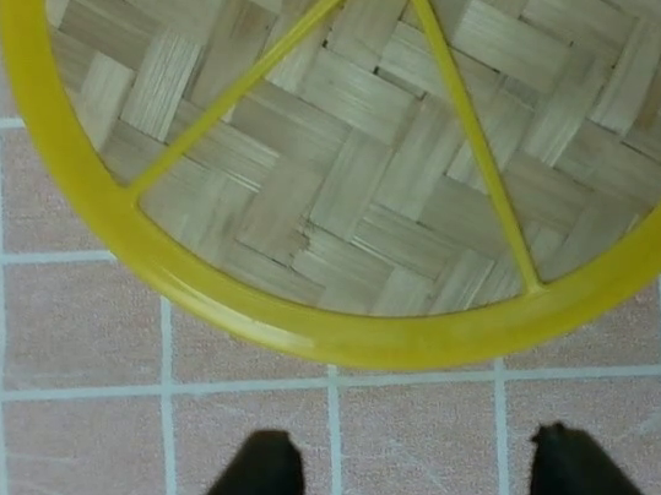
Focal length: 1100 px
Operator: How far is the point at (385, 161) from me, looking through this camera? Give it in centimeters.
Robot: approximately 28.6 cm
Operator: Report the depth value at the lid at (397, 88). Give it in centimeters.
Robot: approximately 28.2 cm
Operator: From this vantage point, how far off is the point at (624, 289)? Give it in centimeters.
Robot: approximately 28.9 cm
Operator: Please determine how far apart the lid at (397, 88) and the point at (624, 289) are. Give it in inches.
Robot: approximately 3.1 in
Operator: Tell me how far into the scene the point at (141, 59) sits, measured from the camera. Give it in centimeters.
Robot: approximately 29.7 cm
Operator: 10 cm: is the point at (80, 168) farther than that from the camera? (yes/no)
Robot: yes
